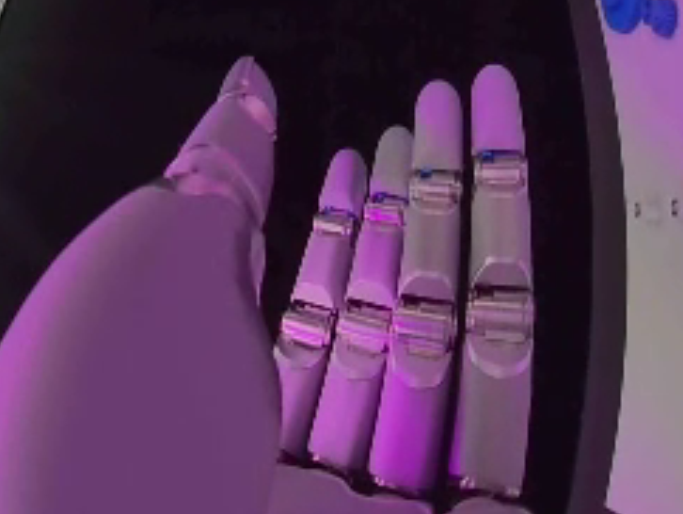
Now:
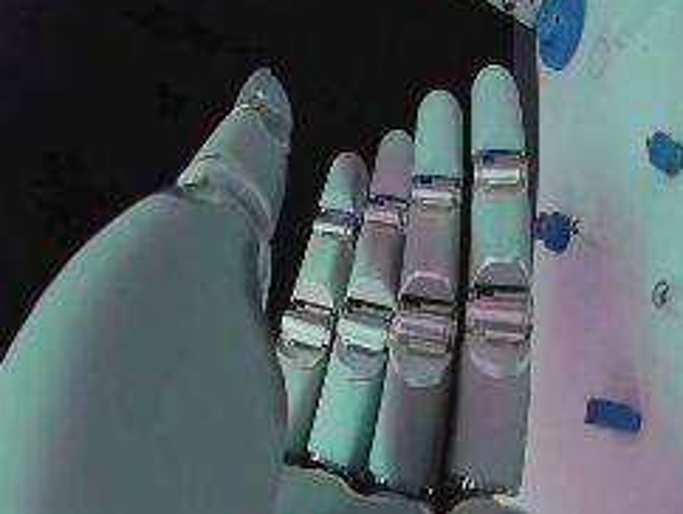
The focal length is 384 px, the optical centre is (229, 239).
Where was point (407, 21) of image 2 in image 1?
[449, 5]
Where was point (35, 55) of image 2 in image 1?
[79, 110]
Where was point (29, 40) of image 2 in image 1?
[71, 97]
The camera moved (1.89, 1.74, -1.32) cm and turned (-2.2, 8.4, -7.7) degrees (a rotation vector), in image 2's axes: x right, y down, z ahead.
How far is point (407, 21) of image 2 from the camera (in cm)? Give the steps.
Match in image 1: (449, 5)
Lens distortion: too large to triangulate
Depth ≈ 64.0 cm
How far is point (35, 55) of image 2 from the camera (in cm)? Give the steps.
Match in image 1: (79, 110)
Lens distortion: too large to triangulate
Depth ≈ 83.4 cm
